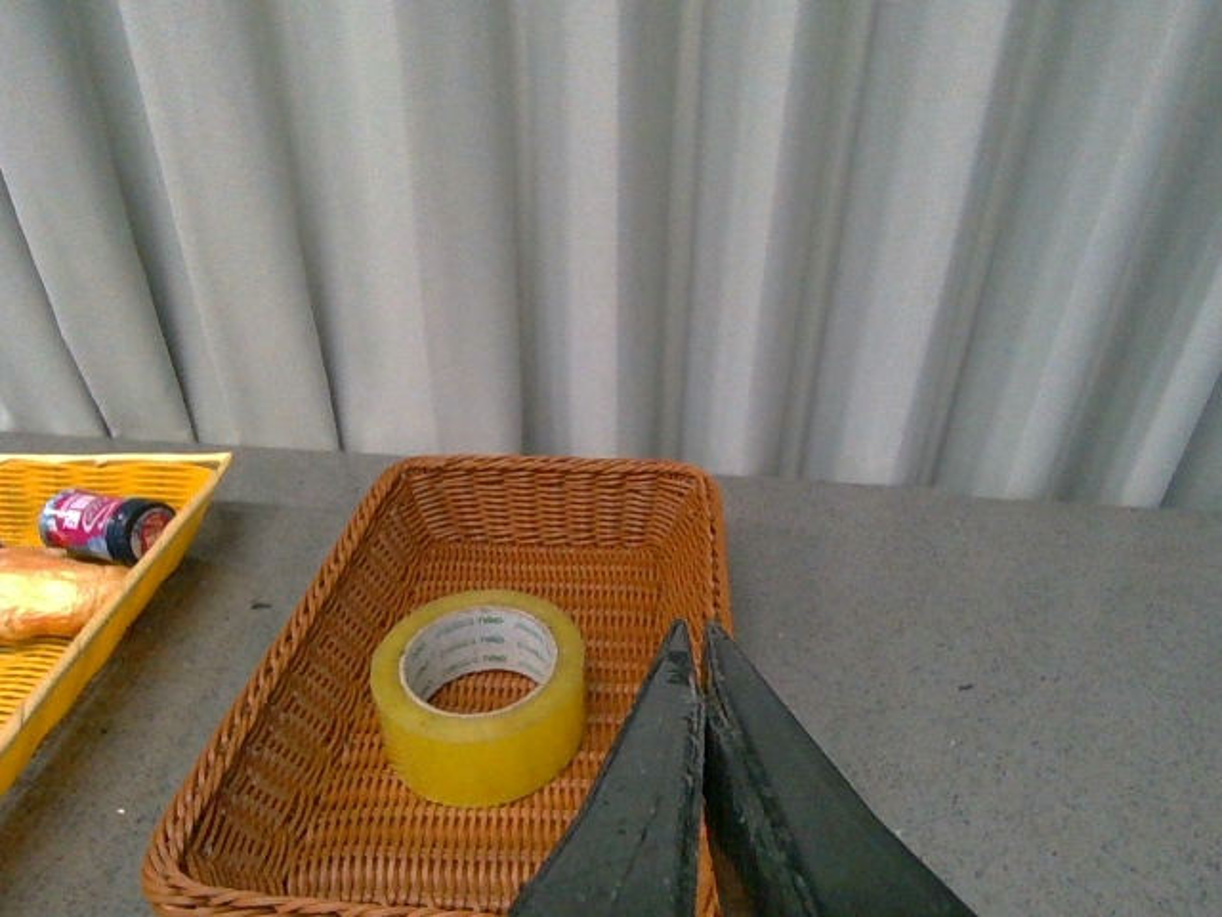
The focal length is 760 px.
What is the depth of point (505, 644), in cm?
44.4
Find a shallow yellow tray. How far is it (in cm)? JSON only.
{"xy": [31, 711], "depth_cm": 37.7}
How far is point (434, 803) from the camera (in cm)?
38.1
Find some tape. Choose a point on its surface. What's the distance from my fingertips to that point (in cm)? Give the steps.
Where the fingertips would meet: at (671, 638), depth: about 10.0 cm
Tape: at (461, 759), depth: about 35.6 cm
Forward = object depth - fingertip depth = 35.6 - 10.0 = 25.6 cm
Right of the fingertips: about -7.9 cm
Down from the fingertips: about 11.5 cm
Total distance = sqrt(forward^2 + right^2 + down^2) = sqrt(25.6^2 + (-7.9)^2 + 11.5^2) = 29.2 cm
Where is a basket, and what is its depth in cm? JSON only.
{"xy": [291, 820], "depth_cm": 36.6}
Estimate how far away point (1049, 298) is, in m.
0.590
